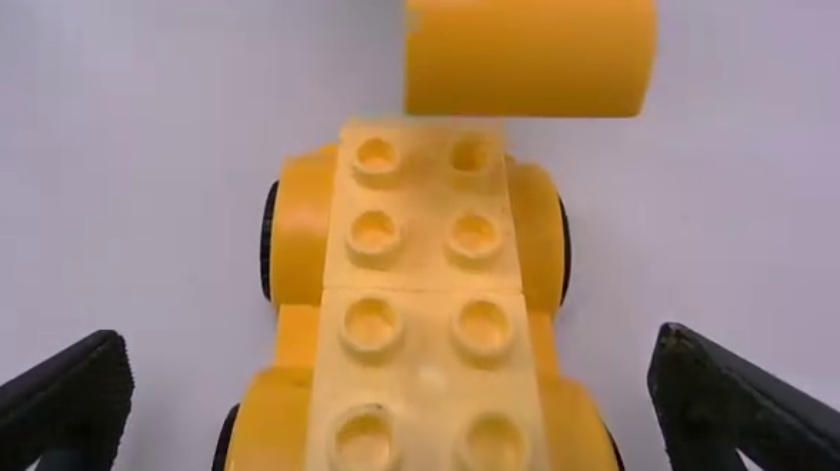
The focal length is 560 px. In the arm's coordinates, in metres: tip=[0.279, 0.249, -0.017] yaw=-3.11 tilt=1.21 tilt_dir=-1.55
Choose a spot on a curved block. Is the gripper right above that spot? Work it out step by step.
Curved block: pixel (527, 19)
Going straight down, the gripper lands at: (388, 358)
Offset right in the picture: about 0.016 m
Offset up in the picture: about 0.020 m
Picture right, in the arm's axes = (cos(yaw), sin(yaw)) = (cos(-3.11), sin(-3.11)) = (-1.000, -0.032)
Picture up, in the arm's axes = (-sin(yaw), cos(yaw)) = (0.032, -1.000)
Move = offset right * picture right + offset up * picture up = 0.016 * (-1.000, -0.032) + 0.020 * (0.032, -1.000) = (-0.015, -0.021) m
Goal = tip + move = (0.279, 0.249) + (-0.015, -0.021) = (0.264, 0.228) m
Length of the move = sqrt((-0.015)^2 + (-0.021)^2) = 0.026 m
Lined up (within 0.02 m)? 0.026 >= 0.02, so no
